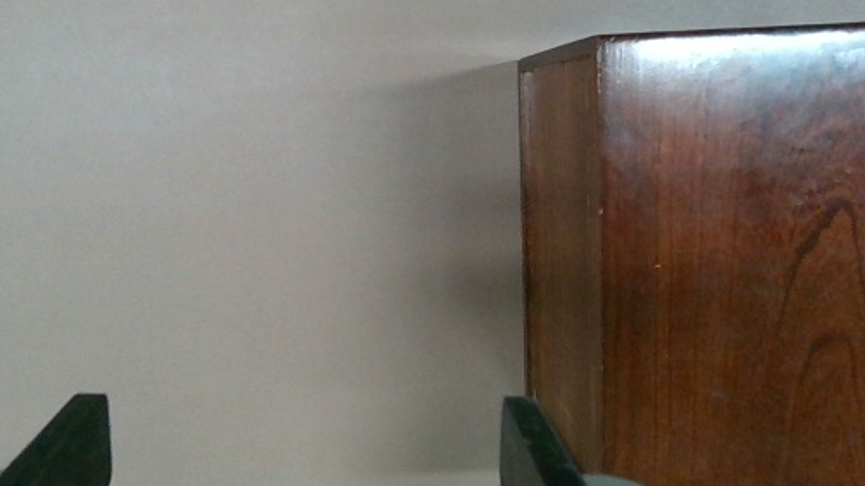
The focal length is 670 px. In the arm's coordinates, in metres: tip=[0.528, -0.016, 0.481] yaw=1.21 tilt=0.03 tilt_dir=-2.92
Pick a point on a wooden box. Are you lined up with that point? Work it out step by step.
Wooden box: at (721, 278)
Where the gripper would land: (346, 214)
Error right in the picture ≈ 0.251 m
Error up in the picture ≈ -0.024 m
Picture right, in the arm's axes = (cos(yaw), sin(yaw)) = (cos(1.21), sin(1.21)) = (0.353, 0.936)
Picture up, in the arm's axes = (-sin(yaw), cos(yaw)) = (-0.936, 0.353)
Move = error right × picture right + error up × picture up = 0.251 × (0.353, 0.936) + (-0.024) × (-0.936, 0.353) = (0.111, 0.226) m
Target = tip + move = (0.528, -0.016) + (0.111, 0.226) = (0.639, 0.210) m
Length of the move = √(0.111² + 0.226²) = 0.252 m
Lined up (within 0.02 m)? 0.252 ≥ 0.02, so no
